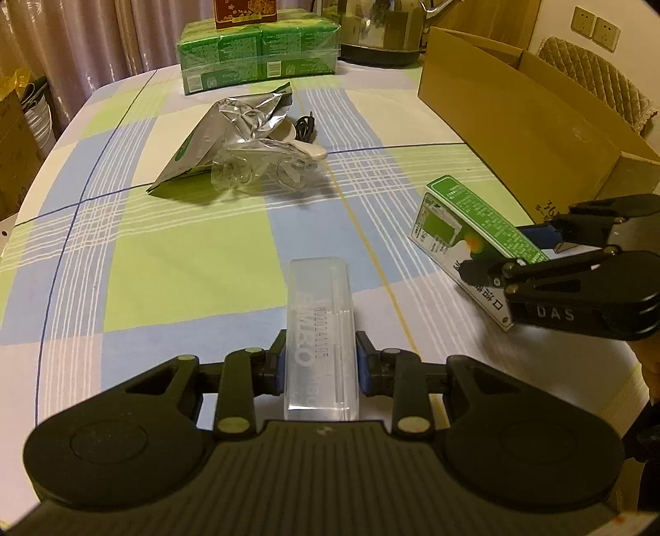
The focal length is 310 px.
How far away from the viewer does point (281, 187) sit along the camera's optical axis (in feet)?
0.92

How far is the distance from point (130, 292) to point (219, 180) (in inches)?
4.70

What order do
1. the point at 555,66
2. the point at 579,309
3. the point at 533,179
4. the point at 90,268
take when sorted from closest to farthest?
the point at 579,309 < the point at 90,268 < the point at 533,179 < the point at 555,66

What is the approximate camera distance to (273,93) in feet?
0.99

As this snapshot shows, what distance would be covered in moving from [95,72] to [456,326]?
5.298 feet

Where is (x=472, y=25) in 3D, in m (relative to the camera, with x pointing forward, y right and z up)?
(0.588, 0.410, 0.661)

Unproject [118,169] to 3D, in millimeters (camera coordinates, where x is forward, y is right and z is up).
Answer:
(295, -246, 112)

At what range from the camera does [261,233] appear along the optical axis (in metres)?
0.24

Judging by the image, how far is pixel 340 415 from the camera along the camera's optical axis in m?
0.11

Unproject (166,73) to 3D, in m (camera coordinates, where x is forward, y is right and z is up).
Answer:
(0.486, -0.329, 0.394)

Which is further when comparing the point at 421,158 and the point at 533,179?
the point at 421,158

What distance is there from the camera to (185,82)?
389 millimetres

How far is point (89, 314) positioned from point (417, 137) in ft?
1.29

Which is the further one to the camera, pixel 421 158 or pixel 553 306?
pixel 421 158

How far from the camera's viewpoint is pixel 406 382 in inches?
3.20

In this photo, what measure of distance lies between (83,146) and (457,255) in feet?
1.64

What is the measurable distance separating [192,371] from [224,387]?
0.61 inches

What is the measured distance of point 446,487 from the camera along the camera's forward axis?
0.04 metres

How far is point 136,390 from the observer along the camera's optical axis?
0.232 ft

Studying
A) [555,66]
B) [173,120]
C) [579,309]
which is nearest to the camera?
[579,309]

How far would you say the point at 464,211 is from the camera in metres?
0.19

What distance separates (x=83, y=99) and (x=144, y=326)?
1.53m

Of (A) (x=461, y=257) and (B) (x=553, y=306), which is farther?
(A) (x=461, y=257)
